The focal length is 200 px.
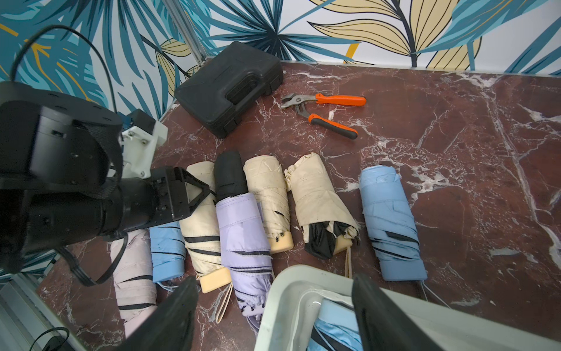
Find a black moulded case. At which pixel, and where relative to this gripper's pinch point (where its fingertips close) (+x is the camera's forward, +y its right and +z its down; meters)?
[228,91], offset (0.371, -0.112, -0.231)

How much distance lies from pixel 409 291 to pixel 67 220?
397 mm

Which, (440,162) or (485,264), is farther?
(440,162)

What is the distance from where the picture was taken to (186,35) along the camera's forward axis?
658mm

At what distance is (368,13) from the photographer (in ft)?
1.42

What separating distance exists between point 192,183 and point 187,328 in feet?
0.79

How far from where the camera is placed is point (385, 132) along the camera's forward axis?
0.40 m

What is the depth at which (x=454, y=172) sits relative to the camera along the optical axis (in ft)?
1.09

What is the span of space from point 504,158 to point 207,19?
2.528 ft

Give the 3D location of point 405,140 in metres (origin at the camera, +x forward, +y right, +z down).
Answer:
(0.378, 0.249, -0.058)

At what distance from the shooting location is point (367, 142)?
1.290 ft

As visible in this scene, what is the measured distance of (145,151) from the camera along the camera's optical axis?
258 mm

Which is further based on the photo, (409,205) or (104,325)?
(104,325)

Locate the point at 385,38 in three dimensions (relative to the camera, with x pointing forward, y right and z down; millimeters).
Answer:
(458, 256, -292)

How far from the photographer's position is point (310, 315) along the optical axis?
10.64 inches

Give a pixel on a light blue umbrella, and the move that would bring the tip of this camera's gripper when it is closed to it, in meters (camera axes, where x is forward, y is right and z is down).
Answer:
[337, 331], offset (0.140, 0.073, 0.127)

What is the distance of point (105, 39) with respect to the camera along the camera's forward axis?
48.1 centimetres

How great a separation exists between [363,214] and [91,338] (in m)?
0.51

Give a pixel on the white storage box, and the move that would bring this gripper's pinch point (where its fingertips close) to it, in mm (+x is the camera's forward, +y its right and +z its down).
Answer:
[282,285], offset (84, 6, 45)

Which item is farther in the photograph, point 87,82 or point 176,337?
point 87,82
